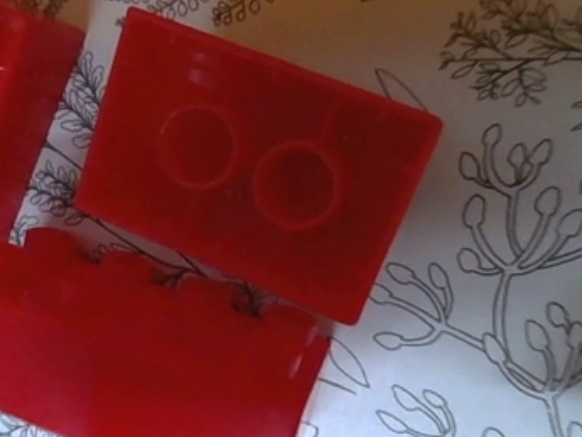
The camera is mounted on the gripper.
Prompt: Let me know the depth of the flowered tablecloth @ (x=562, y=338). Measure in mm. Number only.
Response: 114

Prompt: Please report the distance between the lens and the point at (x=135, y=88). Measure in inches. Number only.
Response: 3.9

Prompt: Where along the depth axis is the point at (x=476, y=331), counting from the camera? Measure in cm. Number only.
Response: 11.7

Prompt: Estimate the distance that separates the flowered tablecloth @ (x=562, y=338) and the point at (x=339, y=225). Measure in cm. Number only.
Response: 4.8

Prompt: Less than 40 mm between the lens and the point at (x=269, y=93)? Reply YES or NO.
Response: NO

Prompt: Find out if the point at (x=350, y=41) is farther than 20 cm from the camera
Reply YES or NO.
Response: NO

